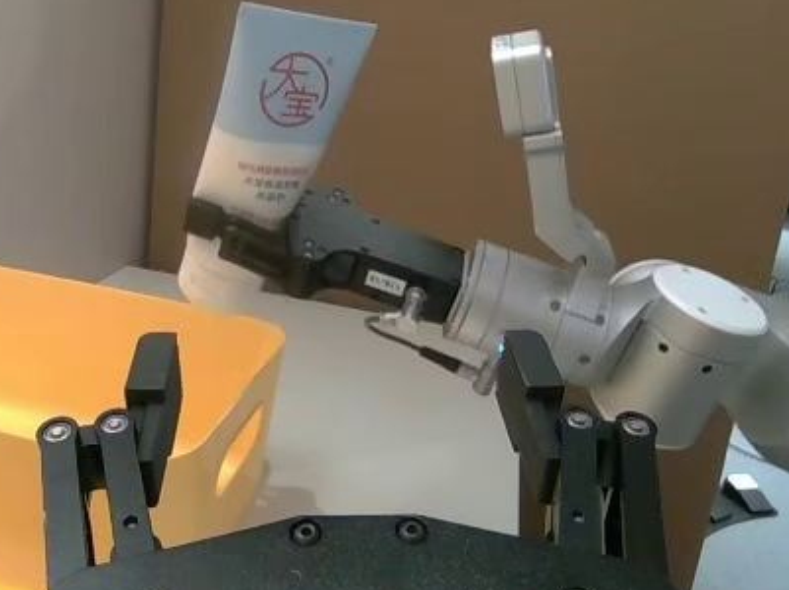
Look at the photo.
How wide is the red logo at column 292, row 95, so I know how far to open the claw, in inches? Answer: Looks like 1.3 in.
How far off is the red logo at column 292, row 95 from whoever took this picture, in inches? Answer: Close to 14.9 in.
